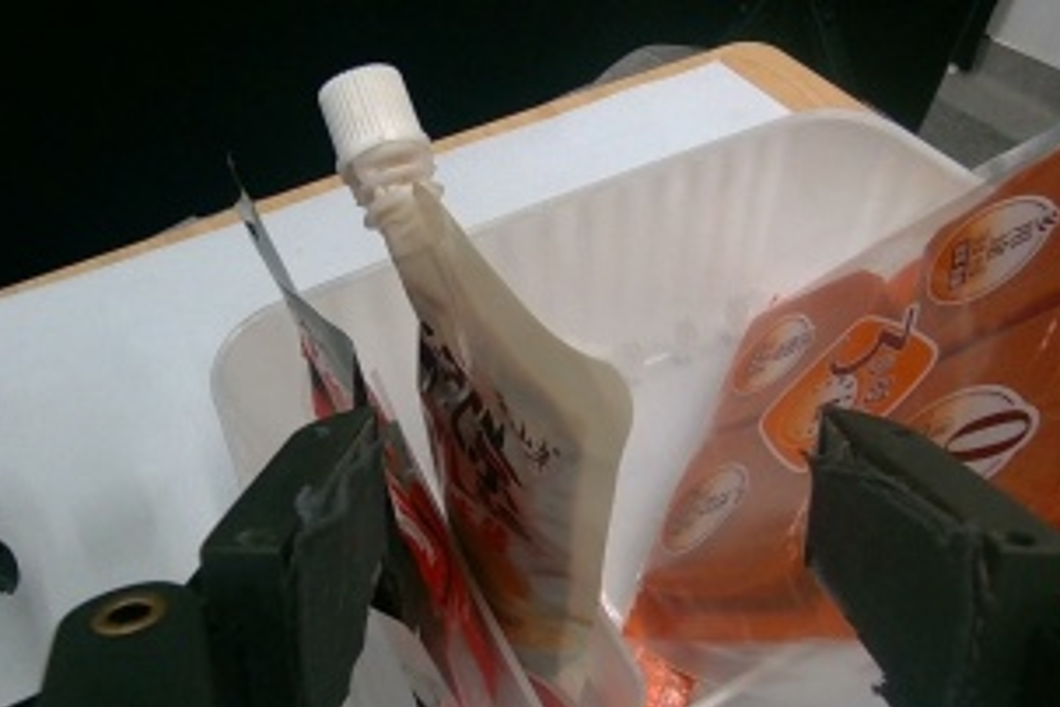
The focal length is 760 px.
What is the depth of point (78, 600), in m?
0.266
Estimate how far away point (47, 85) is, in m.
0.849
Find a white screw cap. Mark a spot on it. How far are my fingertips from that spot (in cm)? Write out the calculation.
Where the fingertips would meet: pixel (593, 463), depth ≈ 11.2 cm
White screw cap: pixel (369, 110), depth ≈ 14.2 cm
Forward = object depth - fingertip depth = 14.2 - 11.2 = 3.0 cm
Right of the fingertips ≈ -4.0 cm
Down from the fingertips ≈ -6.4 cm
Straight-line distance = √(forward² + right² + down²) = √(3.0² + (-4.0)² + (-6.4)²) = 8.1 cm
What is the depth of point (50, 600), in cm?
26.6
